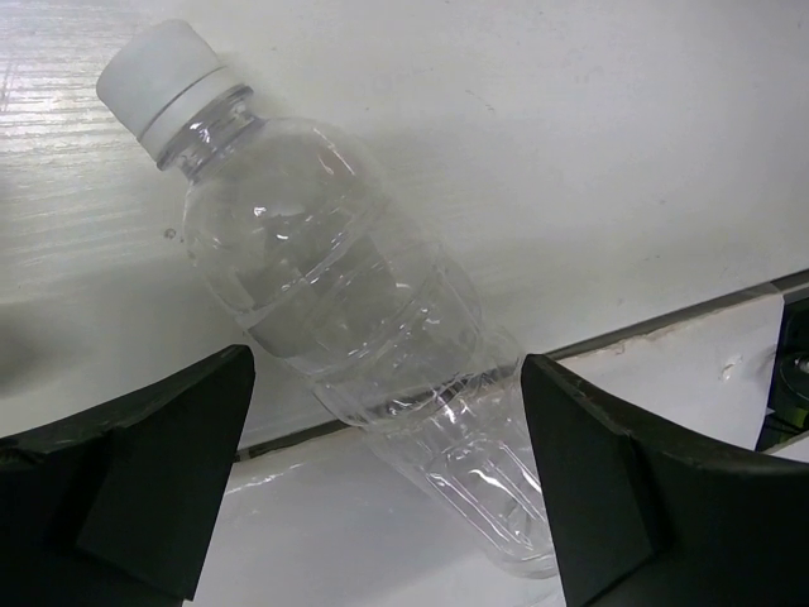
Suppose a check flags an error unless the small white cap at (167, 75) sits left of the gripper from the camera's view. Would the check pass?
yes
Suppose the image is cut down the middle and the two halves trade places. Would the small white cap at (167, 75) then sit in the left-hand half?
no
